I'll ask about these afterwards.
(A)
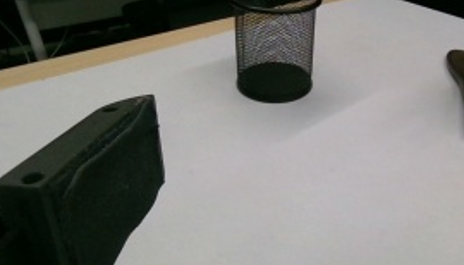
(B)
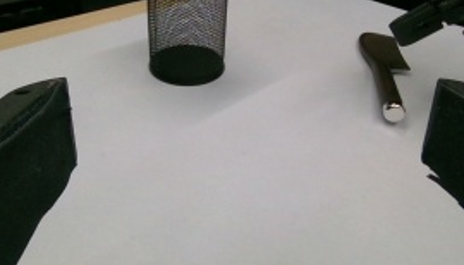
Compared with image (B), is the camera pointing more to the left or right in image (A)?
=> left
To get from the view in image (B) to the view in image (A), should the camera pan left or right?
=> left
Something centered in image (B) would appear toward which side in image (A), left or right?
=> right
